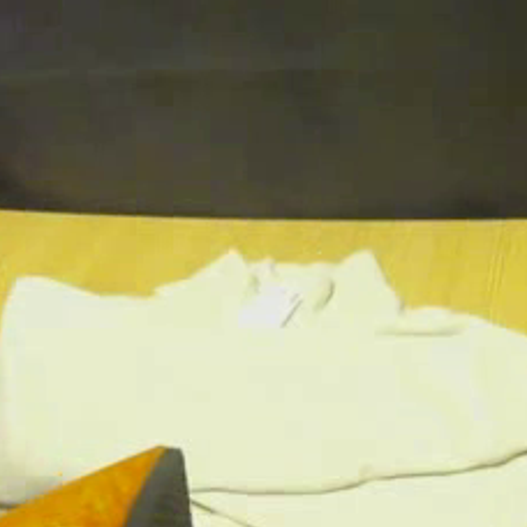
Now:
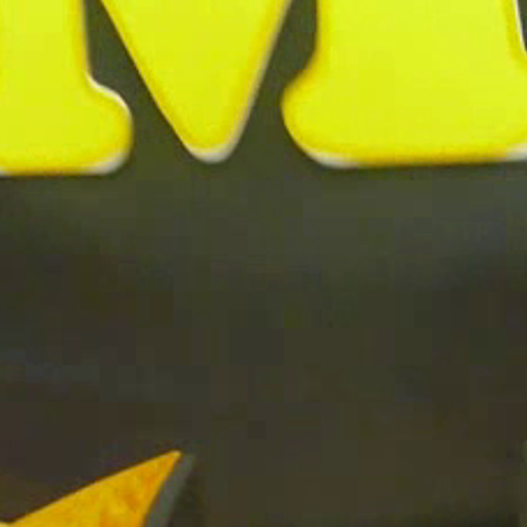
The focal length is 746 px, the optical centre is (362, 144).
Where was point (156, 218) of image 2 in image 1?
out of view
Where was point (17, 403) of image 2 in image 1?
[206, 94]
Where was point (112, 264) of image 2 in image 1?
out of view
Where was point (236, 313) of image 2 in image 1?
[366, 1]
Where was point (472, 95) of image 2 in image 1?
out of view
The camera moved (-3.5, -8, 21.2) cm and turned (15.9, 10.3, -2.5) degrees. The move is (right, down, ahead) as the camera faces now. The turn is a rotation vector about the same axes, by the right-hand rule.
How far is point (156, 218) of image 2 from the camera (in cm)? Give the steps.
In image 1: out of view, so can't triangulate
Depth by eye ~ 43.7 cm
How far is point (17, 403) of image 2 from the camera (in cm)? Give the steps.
In image 1: (206, 94)
Lens distortion: too large to triangulate
Depth by eye ~ 47.3 cm
